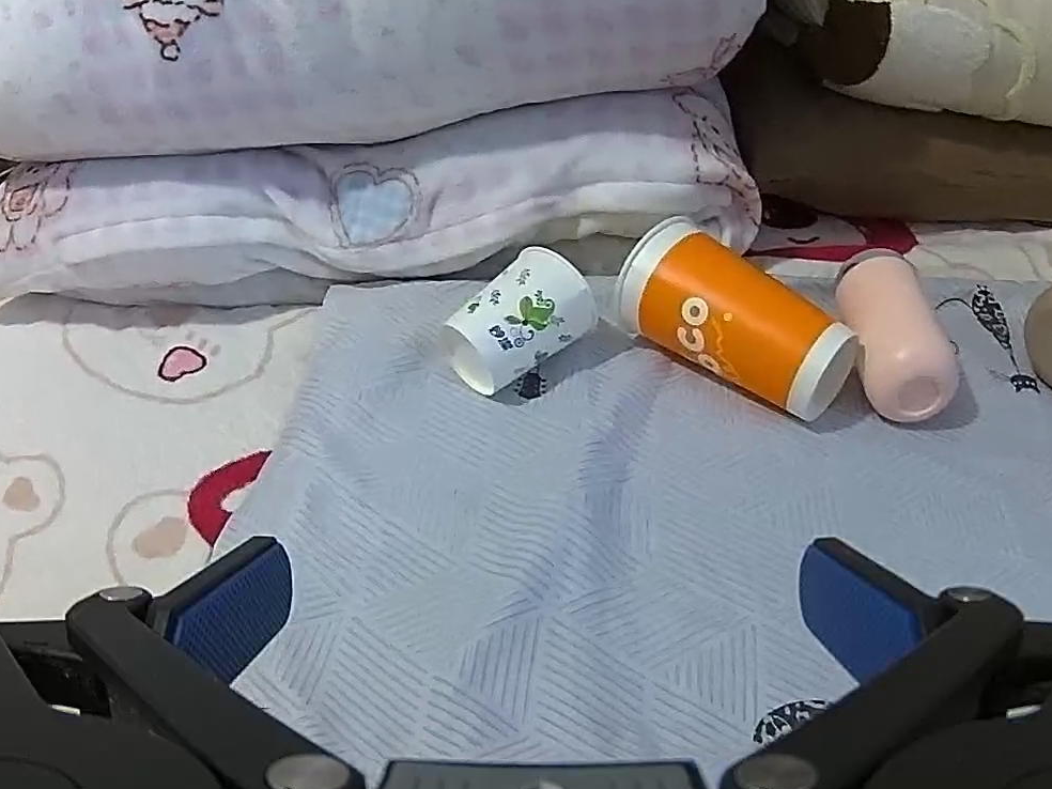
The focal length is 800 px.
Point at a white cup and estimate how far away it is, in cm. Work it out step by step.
Location: (536, 309)
Edge pixels: (459, 376), (578, 271)
Size in pixels = sqrt((578 - 459)^2 + (376 - 271)^2) = 159 px
Real size: about 9.8 cm
Depth = focal length * real size / size in pixels = 800 * 9.8 / 159 = 49.3 cm
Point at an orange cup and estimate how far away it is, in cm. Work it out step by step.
Location: (696, 298)
Edge pixels: (629, 256), (836, 393)
Size in pixels = sqrt((836 - 629)^2 + (393 - 256)^2) = 248 px
Real size: about 14.8 cm
Depth = focal length * real size / size in pixels = 800 * 14.8 / 248 = 47.7 cm
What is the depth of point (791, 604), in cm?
36.0
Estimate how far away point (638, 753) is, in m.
0.306
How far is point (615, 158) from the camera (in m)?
0.531
